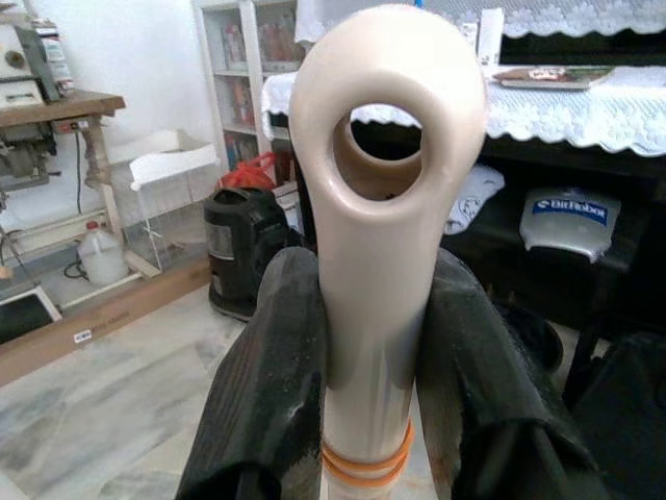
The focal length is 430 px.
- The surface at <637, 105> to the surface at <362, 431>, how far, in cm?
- 90.5 cm
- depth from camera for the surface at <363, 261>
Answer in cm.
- 6.8 cm
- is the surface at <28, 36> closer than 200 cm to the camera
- Yes
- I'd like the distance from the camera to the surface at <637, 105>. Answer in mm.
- 759 mm
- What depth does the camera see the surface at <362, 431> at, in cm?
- 9.3 cm
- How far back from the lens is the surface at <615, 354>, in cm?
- 86.4 cm
